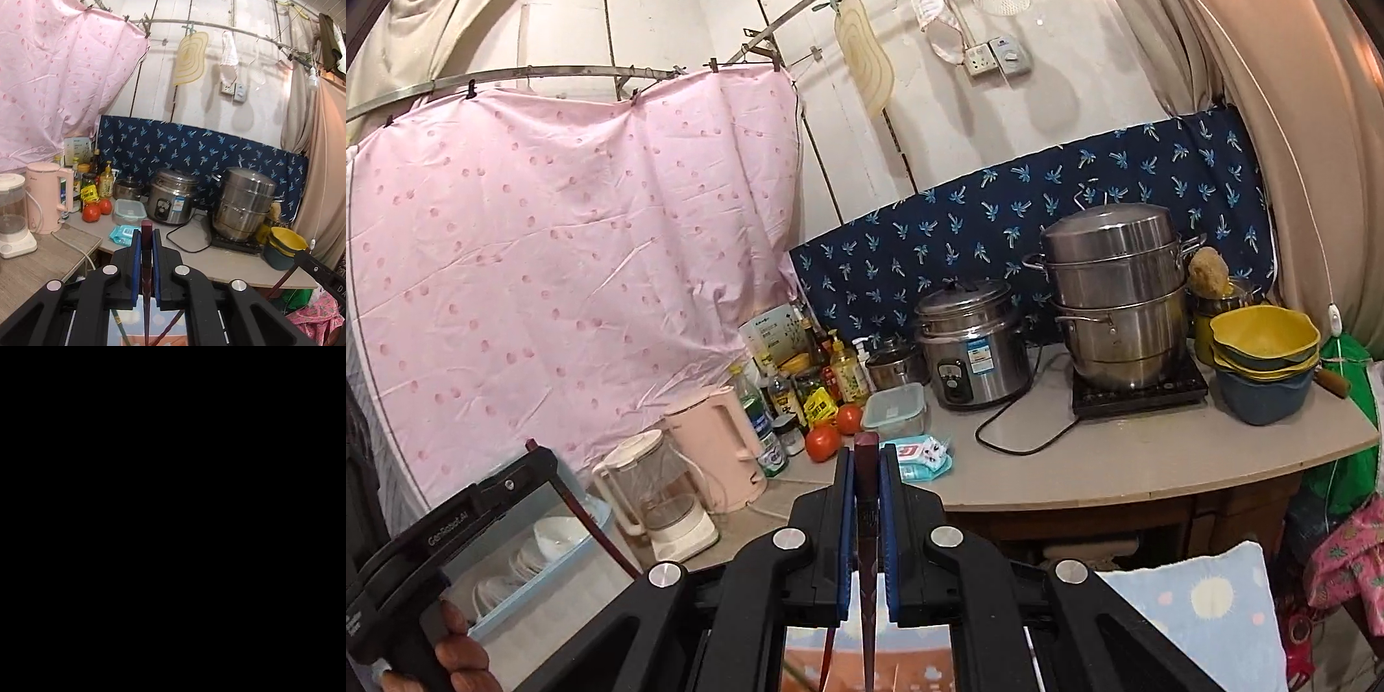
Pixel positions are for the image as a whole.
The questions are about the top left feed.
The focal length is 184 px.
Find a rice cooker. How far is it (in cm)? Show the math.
Location: (171, 196)
Edge pixels: (165, 224), (177, 171)
Apparent size = √((177 − 165)² + (224 − 171)²) = 54 px
Physical size ≈ 27.1 cm
Distance = focal length × physical size ÷ apparent size = 184 × 27.1 ÷ 54 = 92.3 cm
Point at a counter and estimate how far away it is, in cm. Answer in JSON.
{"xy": [220, 261], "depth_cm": 68.9}
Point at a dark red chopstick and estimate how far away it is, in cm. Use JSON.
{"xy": [146, 294], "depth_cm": 10.8}
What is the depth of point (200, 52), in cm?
78.4
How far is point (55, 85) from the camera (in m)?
0.680
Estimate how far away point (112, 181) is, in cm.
106.6
